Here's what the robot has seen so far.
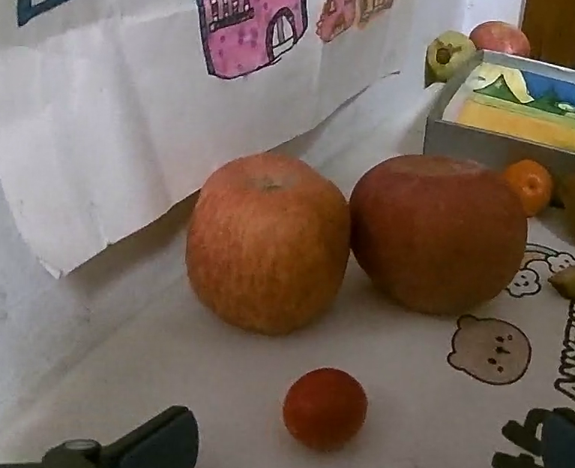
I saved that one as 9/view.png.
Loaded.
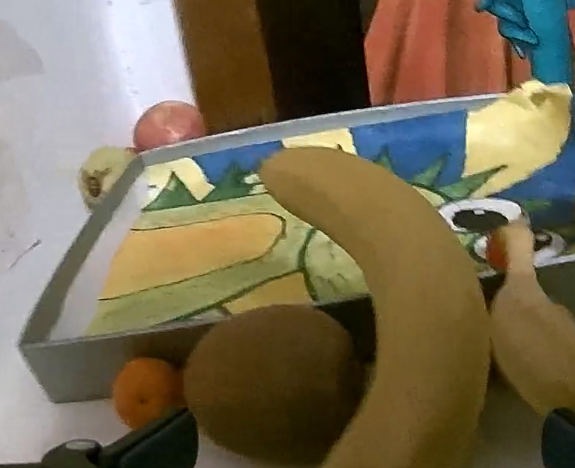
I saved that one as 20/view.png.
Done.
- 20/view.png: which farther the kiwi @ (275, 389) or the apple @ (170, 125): apple
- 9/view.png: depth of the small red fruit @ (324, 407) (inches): 6.0
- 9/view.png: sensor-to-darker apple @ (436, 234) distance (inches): 7.4
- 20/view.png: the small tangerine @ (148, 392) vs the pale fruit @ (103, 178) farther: pale fruit
